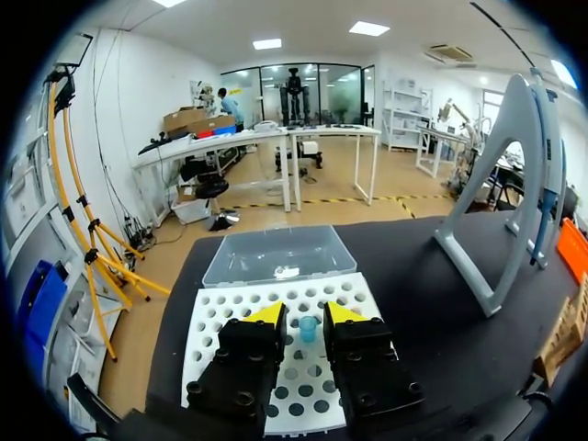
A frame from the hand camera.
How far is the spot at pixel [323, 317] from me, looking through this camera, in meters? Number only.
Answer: 0.105
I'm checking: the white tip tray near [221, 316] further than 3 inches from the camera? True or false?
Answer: true
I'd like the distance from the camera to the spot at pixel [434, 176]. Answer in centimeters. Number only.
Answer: 253.0
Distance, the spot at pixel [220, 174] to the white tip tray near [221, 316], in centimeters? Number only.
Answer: 300.7
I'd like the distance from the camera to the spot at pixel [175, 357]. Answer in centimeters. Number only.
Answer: 13.3
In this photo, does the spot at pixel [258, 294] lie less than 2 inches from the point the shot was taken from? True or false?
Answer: false
